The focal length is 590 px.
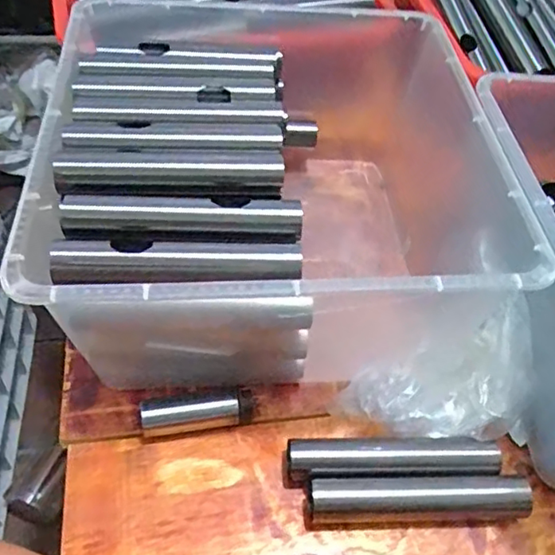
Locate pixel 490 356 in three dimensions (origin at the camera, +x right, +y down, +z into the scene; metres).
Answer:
(0.143, 0.053, 0.399)

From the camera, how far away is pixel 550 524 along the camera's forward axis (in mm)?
384

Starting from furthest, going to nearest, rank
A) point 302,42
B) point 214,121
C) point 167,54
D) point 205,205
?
point 302,42, point 167,54, point 214,121, point 205,205

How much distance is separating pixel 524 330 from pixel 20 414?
944 millimetres

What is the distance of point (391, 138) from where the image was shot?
58.0 cm

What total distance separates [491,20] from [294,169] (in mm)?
264

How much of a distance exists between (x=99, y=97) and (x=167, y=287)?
0.571 ft

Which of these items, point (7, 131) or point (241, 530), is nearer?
point (241, 530)

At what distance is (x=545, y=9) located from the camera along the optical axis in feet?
2.038

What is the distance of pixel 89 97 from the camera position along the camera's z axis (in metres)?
0.406

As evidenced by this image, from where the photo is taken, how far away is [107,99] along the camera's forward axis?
407 millimetres

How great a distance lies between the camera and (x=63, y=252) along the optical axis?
329mm

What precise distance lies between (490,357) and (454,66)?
0.724ft

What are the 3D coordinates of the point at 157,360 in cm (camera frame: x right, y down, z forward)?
(-7.9, 5.4, 38.8)

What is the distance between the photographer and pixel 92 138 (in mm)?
377

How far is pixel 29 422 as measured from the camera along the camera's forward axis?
3.516 feet

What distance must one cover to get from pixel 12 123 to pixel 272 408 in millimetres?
1159

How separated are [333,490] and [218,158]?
220mm

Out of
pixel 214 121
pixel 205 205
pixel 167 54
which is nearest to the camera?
pixel 205 205

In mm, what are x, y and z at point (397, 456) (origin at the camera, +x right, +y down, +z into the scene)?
(79, 117, 387)

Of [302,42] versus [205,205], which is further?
[302,42]

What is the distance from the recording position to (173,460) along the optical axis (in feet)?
1.291
